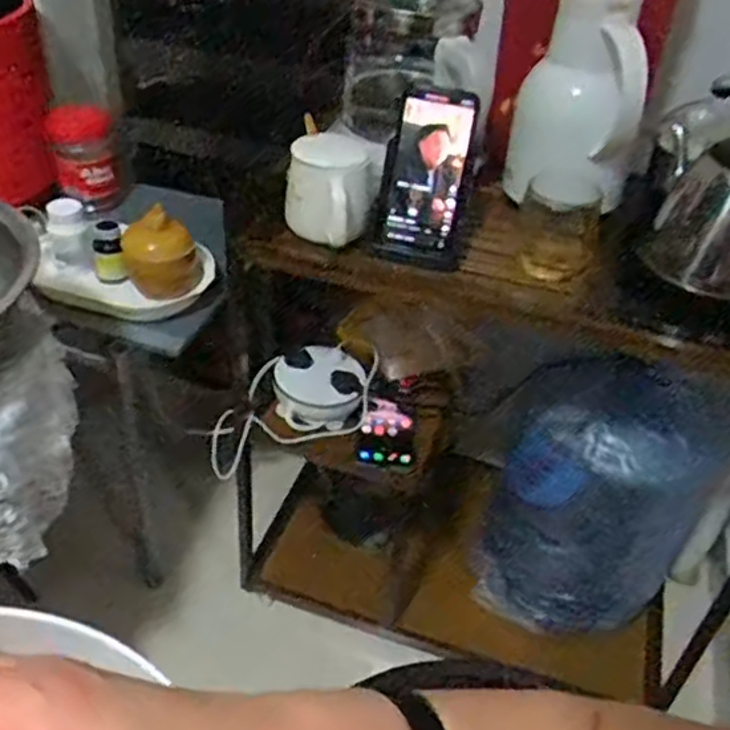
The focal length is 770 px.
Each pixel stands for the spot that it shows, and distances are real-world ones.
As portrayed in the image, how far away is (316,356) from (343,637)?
1.546 feet

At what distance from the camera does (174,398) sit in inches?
49.81

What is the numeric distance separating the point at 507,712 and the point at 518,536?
820mm

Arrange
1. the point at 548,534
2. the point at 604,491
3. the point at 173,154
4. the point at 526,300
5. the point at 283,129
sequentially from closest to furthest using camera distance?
the point at 526,300
the point at 604,491
the point at 548,534
the point at 283,129
the point at 173,154

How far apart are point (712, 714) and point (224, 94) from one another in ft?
4.291

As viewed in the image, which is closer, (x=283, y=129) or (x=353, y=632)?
(x=353, y=632)

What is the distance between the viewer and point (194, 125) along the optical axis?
4.986 feet

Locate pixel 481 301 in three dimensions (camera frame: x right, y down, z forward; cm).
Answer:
(13.0, -7.1, 86.3)

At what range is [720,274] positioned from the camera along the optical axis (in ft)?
2.503

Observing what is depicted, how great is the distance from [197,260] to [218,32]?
1.779 ft

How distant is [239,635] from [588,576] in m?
0.569

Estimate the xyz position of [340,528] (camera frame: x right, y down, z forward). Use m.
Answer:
(-0.042, 0.278, 1.304)

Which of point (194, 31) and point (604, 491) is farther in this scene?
point (194, 31)

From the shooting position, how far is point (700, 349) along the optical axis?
30.01 inches

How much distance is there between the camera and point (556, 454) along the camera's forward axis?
1040 millimetres

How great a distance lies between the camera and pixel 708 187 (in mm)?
812

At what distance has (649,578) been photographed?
120.5 centimetres

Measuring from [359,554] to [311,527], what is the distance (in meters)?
0.090

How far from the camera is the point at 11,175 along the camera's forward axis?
3.669ft

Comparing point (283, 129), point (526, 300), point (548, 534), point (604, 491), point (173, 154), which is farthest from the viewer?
point (173, 154)

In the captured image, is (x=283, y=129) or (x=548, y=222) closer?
(x=548, y=222)

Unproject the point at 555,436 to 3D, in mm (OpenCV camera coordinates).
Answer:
(256, 95, 1032)

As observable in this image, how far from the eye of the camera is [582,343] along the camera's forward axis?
0.838 metres
